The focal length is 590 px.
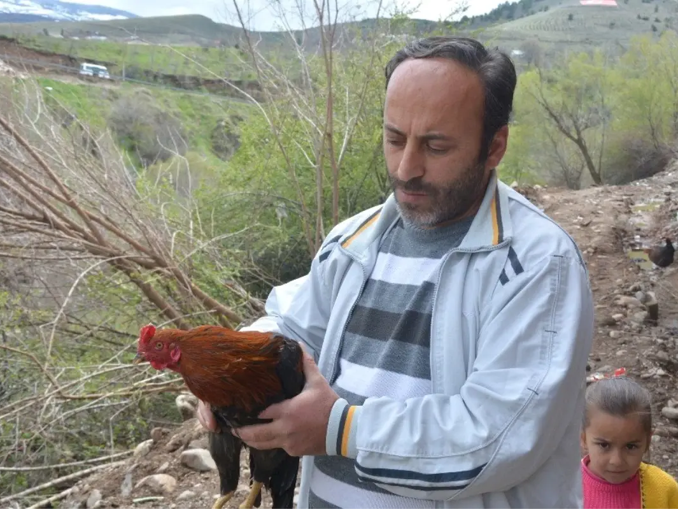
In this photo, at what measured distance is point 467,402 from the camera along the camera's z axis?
118 cm

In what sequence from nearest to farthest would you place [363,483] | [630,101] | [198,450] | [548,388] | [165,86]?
[548,388] < [363,483] < [198,450] < [165,86] < [630,101]

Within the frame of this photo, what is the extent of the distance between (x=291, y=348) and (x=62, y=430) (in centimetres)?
323

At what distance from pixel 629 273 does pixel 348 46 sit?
172 inches

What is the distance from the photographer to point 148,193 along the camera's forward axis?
553cm

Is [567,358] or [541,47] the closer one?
[567,358]

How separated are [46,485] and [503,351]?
352 cm

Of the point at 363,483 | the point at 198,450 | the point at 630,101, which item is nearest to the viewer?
the point at 363,483

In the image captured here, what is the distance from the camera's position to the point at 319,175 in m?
4.93

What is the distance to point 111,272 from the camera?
494 centimetres

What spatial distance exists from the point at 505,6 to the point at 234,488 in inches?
655

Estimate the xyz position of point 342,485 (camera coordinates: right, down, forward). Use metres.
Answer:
(0.01, 0.59, 1.50)

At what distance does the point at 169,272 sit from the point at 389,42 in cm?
362

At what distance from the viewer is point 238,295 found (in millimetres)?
5666

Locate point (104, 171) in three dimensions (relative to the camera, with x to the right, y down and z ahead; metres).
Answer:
(-1.94, -0.69, 4.88)

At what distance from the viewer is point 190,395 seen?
4918 mm

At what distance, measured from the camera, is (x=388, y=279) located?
61.5 inches

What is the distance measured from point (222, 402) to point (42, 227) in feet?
10.7

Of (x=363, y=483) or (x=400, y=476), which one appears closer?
(x=400, y=476)

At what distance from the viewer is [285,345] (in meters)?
1.72

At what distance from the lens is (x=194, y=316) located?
16.2ft

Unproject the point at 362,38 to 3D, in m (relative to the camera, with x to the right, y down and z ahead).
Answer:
(0.30, -2.71, 7.37)
